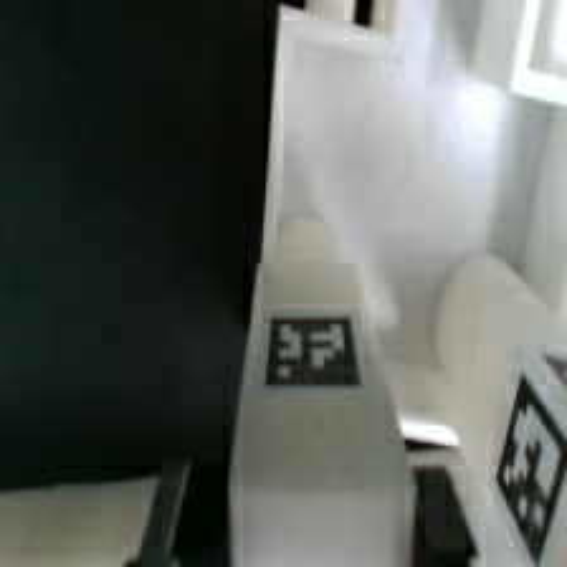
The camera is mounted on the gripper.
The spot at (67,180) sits 6 inches from the camera.
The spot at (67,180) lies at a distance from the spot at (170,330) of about 2 inches.
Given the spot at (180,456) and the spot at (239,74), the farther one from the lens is the spot at (180,456).
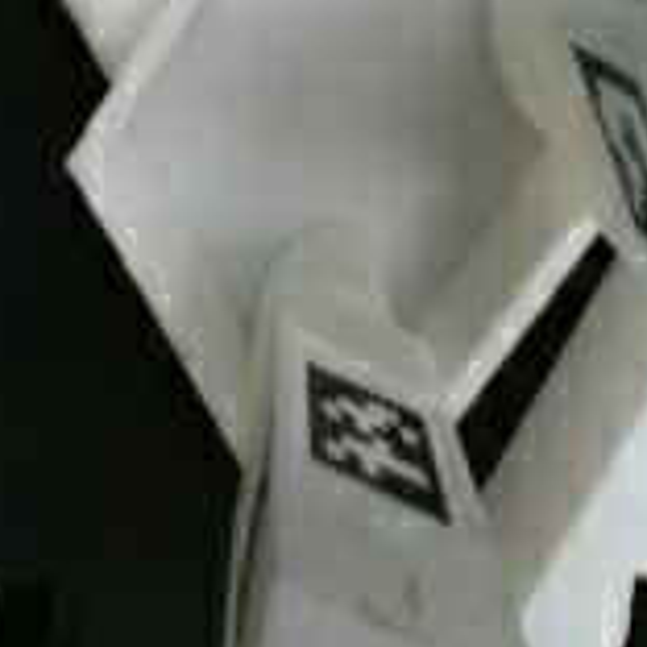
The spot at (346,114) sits 6 inches from the camera.
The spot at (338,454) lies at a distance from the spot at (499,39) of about 3 inches.
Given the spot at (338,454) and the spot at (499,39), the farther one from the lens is the spot at (499,39).
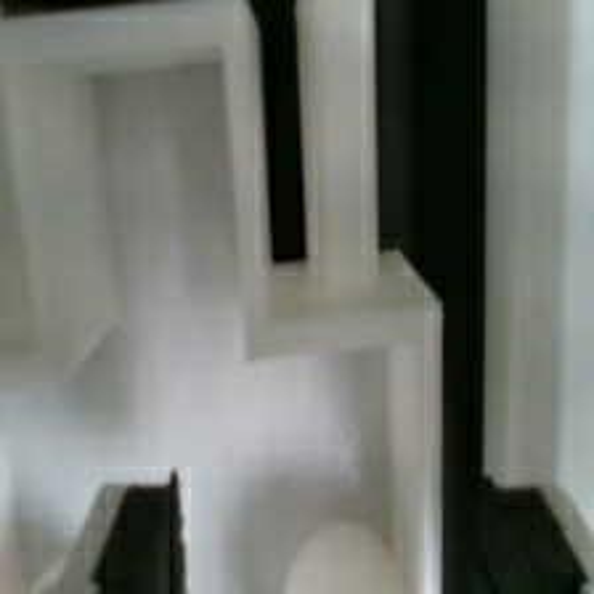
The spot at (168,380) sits 4 inches from the camera.
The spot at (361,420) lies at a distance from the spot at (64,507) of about 3 inches.
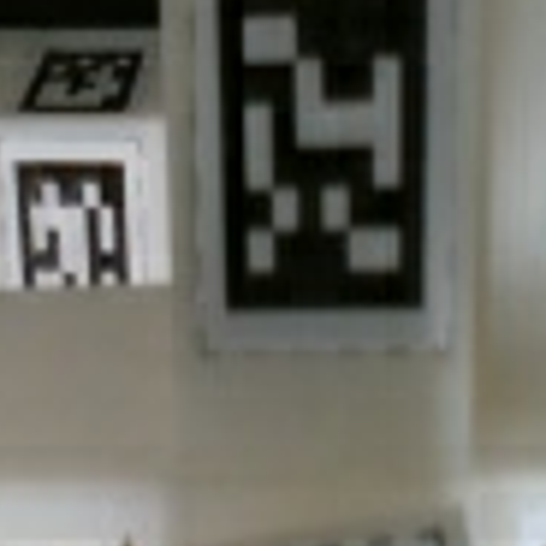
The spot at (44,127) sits 7 inches from the camera.
